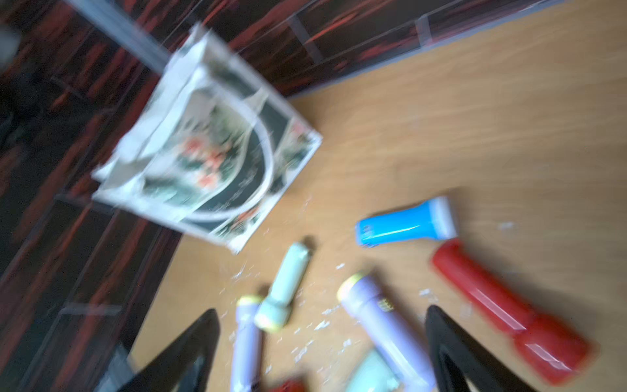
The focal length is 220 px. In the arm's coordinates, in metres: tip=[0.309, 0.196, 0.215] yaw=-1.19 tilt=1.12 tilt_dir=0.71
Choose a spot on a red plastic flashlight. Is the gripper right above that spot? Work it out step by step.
Red plastic flashlight: at (502, 305)
Going straight down, the gripper lands at: (419, 335)
Offset right in the image ~ 0.077 m
Offset up in the image ~ 0.020 m
Image right, in the arm's axes = (cos(yaw), sin(yaw)) = (cos(-1.19), sin(-1.19)) = (0.372, -0.928)
Image up, in the arm's axes = (-sin(yaw), cos(yaw)) = (0.928, 0.372)
Move = offset right * image right + offset up * image up = 0.077 * (0.372, -0.928) + 0.020 * (0.928, 0.372) = (0.047, -0.064) m
New position = tip + move = (0.309, 0.196) + (0.047, -0.064) = (0.356, 0.132) m
Length of the move = sqrt(0.047**2 + (-0.064)**2) = 0.079 m
Lined up (within 0.02 m)? 0.079 >= 0.02, so no
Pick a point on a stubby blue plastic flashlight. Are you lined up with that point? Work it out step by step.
Stubby blue plastic flashlight: at (400, 227)
Going straight down, the gripper lands at: (419, 335)
Offset right in the image ~ 0.006 m (as if seen from straight overhead; perspective puts the point's pixel left of the landing spot)
Offset up in the image ~ 0.105 m
Image right, in the arm's axes = (cos(yaw), sin(yaw)) = (cos(-1.19), sin(-1.19)) = (0.372, -0.928)
Image up, in the arm's axes = (-sin(yaw), cos(yaw)) = (0.928, 0.372)
Move = offset right * image right + offset up * image up = 0.006 * (0.372, -0.928) + 0.105 * (0.928, 0.372) = (0.100, 0.033) m
New position = tip + move = (0.309, 0.196) + (0.100, 0.033) = (0.409, 0.229) m
Length of the move = sqrt(0.100**2 + 0.033**2) = 0.105 m
Lined up (within 0.02 m)? 0.105 >= 0.02, so no
